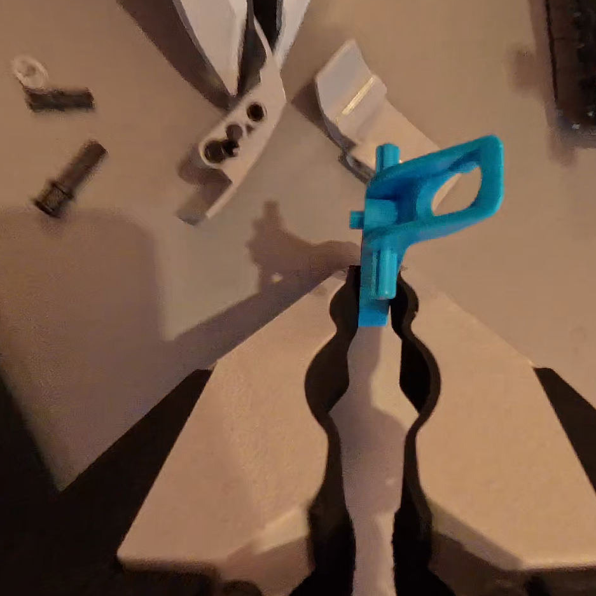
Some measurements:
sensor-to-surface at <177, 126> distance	16.5 cm
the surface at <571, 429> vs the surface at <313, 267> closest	the surface at <571, 429>
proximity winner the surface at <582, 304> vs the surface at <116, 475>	the surface at <116, 475>
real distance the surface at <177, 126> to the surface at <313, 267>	5.9 cm
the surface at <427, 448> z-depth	7.5 cm
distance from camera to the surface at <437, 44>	18.1 cm
